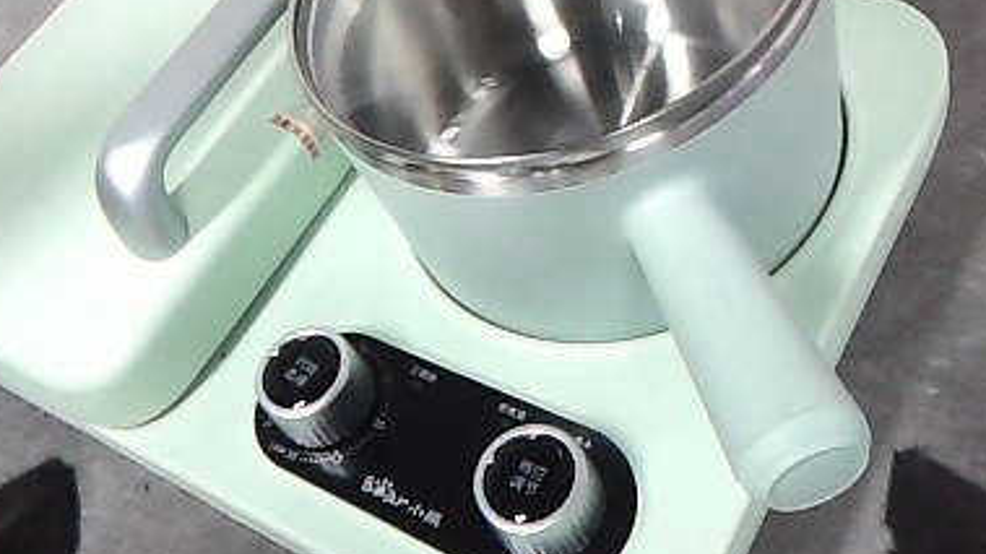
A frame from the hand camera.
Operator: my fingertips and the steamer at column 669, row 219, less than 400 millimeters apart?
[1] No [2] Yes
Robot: [2]
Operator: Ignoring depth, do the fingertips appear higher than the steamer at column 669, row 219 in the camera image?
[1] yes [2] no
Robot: [2]
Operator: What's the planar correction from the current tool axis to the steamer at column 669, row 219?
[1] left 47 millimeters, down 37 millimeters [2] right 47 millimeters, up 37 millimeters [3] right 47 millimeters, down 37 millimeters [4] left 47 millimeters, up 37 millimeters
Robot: [3]
